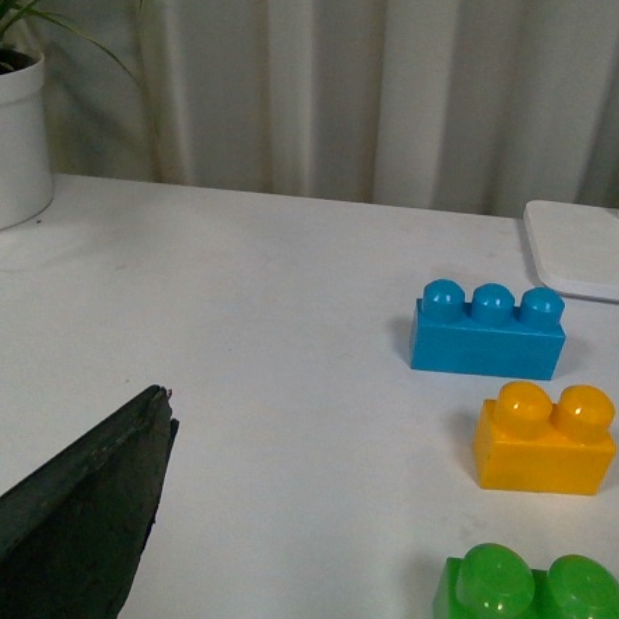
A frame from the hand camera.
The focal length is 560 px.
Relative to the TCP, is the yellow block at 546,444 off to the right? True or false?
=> true
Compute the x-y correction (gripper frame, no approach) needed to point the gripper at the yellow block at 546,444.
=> right by 9.4 cm / down by 13.7 cm
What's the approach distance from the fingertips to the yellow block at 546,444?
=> 13.1 cm
